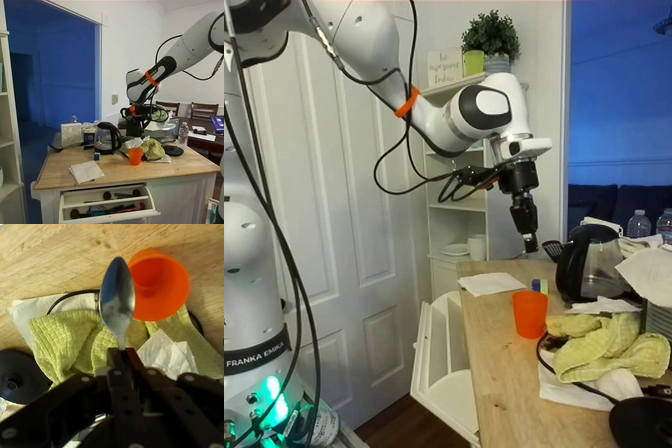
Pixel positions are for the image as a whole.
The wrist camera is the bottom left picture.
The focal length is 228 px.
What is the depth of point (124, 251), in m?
0.32
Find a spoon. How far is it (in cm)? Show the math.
Position in the image: (117, 295)
Endpoints: (114, 336), (119, 256)
Size in the image = √((119 - 114)² + (336 - 256)²) = 80 px
Real size ≈ 5.5 cm
Distance from the camera = focal length · real size / size in the image = 228 · 5.5 / 80 = 15.7 cm
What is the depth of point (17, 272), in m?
0.36
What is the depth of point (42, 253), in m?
0.34
